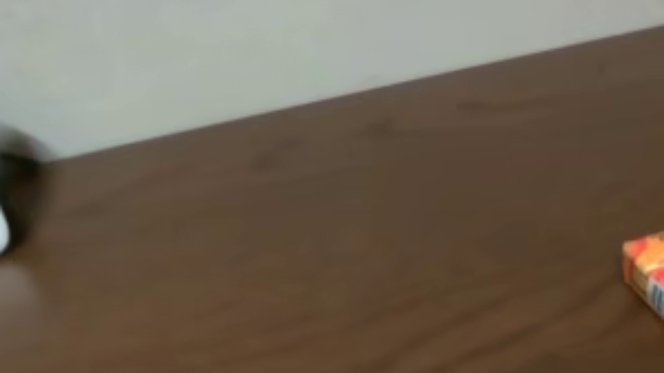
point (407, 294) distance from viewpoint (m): 0.375
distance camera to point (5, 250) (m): 0.492
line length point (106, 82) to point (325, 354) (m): 0.328
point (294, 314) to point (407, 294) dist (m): 0.060
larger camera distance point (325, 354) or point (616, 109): point (616, 109)
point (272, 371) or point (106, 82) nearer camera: point (272, 371)
